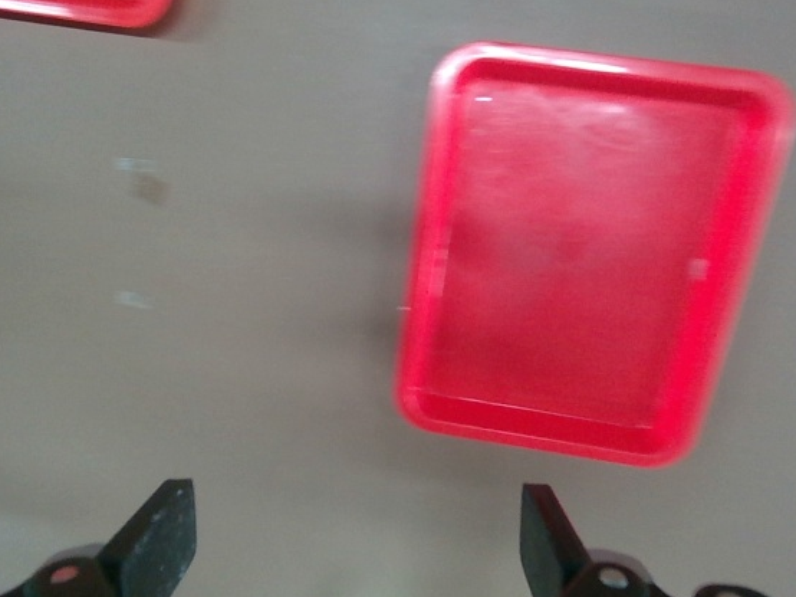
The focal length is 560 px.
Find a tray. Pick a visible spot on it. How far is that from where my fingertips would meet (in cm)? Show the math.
Where the fingertips would meet: pixel (363, 495), depth ~ 16.4 cm
Tray: pixel (599, 189), depth ~ 46.0 cm
Forward = object depth - fingertip depth = 46.0 - 16.4 = 29.6 cm
Right of the fingertips ~ 17.6 cm
Down from the fingertips ~ -14.6 cm
Total distance = sqrt(forward**2 + right**2 + down**2) = sqrt(29.6**2 + 17.6**2 + (-14.6)**2) = 37.4 cm
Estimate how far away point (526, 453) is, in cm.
53.9
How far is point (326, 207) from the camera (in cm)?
49.5
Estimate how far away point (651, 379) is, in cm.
50.0
